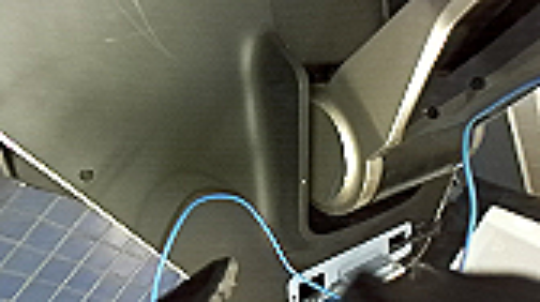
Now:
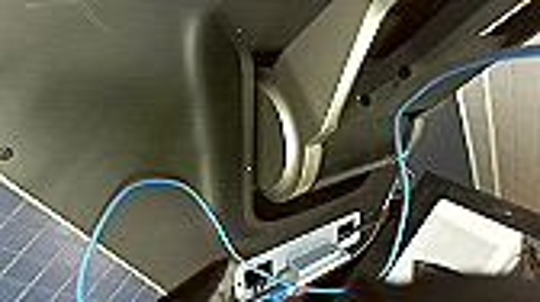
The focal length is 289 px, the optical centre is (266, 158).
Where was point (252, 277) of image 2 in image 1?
[306, 290]
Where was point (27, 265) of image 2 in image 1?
[86, 274]
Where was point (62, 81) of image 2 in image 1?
[134, 106]
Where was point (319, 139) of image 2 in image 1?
[381, 152]
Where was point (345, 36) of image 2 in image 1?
[410, 49]
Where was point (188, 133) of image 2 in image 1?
[244, 149]
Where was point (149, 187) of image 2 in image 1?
[210, 203]
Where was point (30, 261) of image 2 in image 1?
[88, 271]
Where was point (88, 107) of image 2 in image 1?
[156, 129]
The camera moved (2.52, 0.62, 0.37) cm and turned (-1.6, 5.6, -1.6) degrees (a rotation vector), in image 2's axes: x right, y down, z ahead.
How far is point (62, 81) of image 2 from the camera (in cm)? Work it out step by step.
In image 1: (134, 106)
Lens distortion: small
Corrected for the turn = (134, 106) rotated by (1.6, -5.6, 1.6) degrees = (99, 90)
Parallax in x = 99 - 62 = 37 px
Pixels from centre = 99 - 266 = -167 px
Depth = (focal length * move right - pixels from centre * move ahead) / parallax = (289 * 2.52 - (-167) * 0.37) / 37 = (728.28 - (-61.79)) / 37 = 790.07 / 37 = 21.4 cm
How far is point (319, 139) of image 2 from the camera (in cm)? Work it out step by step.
In image 1: (381, 152)
Lens distortion: small
Corrected for the turn = (381, 152) rotated by (1.6, -5.6, 1.6) degrees = (350, 147)
Parallax in x = 350 - 319 = 31 px
Pixels from centre = 350 - 266 = 84 px
Depth = (focal length * move right - pixels from centre * move ahead) / parallax = (289 * 2.52 - 84 * 0.37) / 31 = (728.28 - 31.08) / 31 = 697.2 / 31 = 22.5 cm
